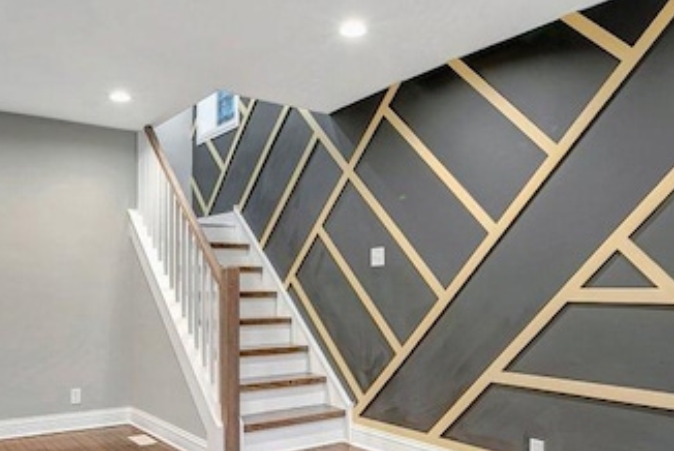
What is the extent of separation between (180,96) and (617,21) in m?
2.71

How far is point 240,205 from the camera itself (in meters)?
5.75

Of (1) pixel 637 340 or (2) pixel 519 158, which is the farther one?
(2) pixel 519 158

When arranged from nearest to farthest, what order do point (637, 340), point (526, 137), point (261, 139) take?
point (637, 340), point (526, 137), point (261, 139)

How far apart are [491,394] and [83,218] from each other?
3.42 metres

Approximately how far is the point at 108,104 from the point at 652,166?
11.5ft

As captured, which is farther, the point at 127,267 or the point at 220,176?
the point at 220,176

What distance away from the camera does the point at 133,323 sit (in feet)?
16.0

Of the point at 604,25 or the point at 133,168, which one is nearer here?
the point at 604,25

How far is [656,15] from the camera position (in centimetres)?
288

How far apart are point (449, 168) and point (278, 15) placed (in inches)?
55.4

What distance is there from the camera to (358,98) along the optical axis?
14.5 ft

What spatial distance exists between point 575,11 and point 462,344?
187 centimetres

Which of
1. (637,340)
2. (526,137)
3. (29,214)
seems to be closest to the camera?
(637,340)

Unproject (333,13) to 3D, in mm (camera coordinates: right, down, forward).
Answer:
(-25, -1031, 3039)

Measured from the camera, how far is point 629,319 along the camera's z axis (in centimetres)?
281

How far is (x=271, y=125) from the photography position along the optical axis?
17.9 feet

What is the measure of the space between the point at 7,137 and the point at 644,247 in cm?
433

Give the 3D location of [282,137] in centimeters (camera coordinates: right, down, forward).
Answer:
(-50, -76, 530)

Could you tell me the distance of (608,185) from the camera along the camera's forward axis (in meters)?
2.96

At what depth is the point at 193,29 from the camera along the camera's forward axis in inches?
124

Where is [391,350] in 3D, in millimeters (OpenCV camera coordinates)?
(366, 863, 4034)

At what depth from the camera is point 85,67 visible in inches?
142
